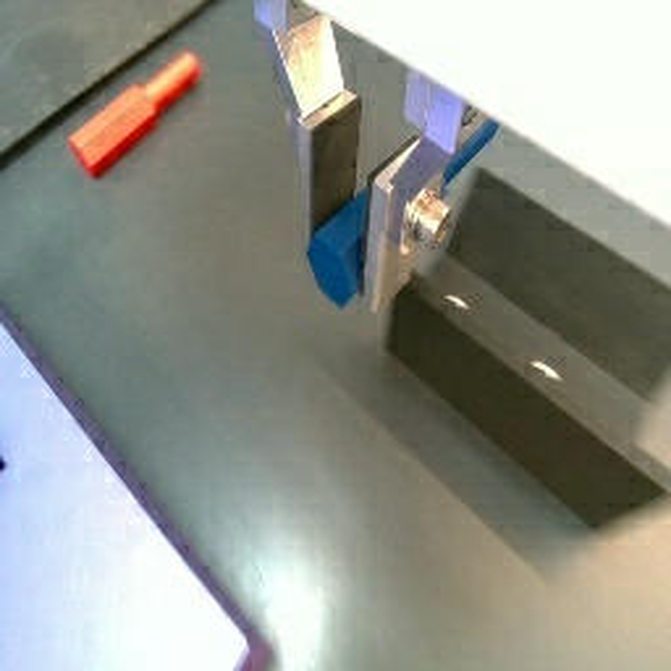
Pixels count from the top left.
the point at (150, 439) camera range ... 205 millimeters
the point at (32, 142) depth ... 296 millimeters
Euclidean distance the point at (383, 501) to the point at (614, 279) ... 139 millimeters
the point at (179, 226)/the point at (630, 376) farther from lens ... the point at (179, 226)
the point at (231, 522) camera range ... 189 millimeters
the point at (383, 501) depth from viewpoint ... 191 millimeters
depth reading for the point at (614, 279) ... 199 millimeters
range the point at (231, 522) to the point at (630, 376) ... 201 millimeters
